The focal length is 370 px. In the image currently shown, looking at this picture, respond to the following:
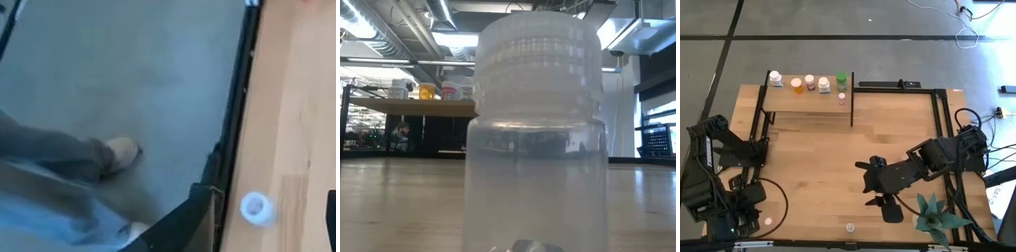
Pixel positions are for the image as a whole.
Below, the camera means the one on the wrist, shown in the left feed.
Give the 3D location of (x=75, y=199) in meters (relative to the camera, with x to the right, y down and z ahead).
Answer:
(-0.286, 0.235, 1.229)

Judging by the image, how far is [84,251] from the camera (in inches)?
59.92

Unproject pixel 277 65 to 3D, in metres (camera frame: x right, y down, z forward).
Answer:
(0.157, -0.088, 0.504)

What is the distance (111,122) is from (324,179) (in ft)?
4.332

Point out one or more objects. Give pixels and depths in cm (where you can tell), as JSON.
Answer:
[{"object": "leg", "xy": [3, 146], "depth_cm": 110.6}, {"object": "clear bottle", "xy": [257, 208]}]

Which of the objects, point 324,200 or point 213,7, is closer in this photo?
point 324,200

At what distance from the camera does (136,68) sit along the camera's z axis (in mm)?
1716

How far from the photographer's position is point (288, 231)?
415mm

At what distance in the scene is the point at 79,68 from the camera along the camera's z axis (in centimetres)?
187.8

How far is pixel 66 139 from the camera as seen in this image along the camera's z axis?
135.6 cm

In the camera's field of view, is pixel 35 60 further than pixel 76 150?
Yes

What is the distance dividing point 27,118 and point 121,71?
52.1cm

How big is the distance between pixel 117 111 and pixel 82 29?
0.565 metres

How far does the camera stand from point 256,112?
19.44 inches

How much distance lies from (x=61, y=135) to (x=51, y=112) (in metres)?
0.551

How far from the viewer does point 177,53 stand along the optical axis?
5.403 ft

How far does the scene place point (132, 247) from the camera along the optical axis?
0.223ft
